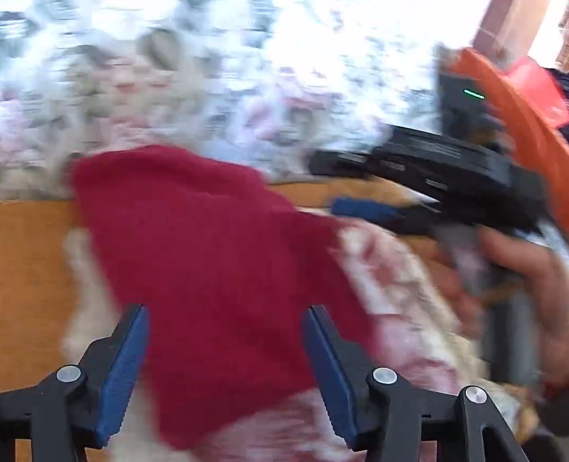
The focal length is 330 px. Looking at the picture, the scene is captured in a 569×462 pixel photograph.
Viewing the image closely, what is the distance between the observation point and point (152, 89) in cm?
29.9

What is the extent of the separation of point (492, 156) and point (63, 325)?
1.063 ft

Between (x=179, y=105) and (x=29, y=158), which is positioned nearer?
(x=29, y=158)

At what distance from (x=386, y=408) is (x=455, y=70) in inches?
23.95

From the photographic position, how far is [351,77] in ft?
1.43

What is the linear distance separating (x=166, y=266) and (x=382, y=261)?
0.864 feet

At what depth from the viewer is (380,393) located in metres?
0.07

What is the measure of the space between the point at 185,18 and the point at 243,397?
1.196ft

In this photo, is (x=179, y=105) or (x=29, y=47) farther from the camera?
(x=179, y=105)

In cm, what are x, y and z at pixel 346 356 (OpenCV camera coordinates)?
(1.9, 3.5, 8.8)

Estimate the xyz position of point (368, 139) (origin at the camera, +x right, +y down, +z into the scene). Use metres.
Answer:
(0.133, -0.139, 0.486)

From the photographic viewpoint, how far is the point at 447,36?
0.50 metres

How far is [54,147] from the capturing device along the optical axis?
0.26 metres

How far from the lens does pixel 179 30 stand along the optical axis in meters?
0.29

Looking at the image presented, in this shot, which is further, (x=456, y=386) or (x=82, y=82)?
(x=456, y=386)

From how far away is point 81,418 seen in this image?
54mm

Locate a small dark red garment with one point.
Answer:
(218, 248)

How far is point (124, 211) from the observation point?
0.869 feet
